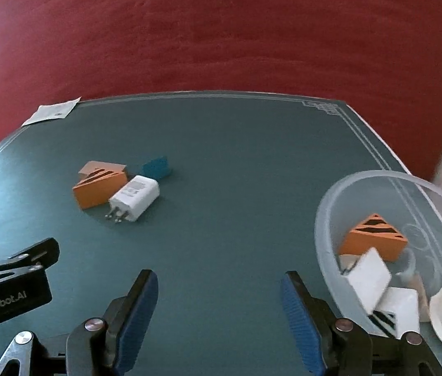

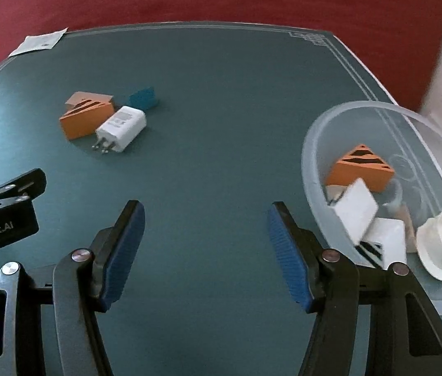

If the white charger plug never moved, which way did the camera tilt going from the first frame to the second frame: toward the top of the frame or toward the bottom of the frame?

toward the bottom of the frame

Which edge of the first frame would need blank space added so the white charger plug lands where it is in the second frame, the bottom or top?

bottom

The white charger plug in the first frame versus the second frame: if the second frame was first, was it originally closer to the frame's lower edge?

no

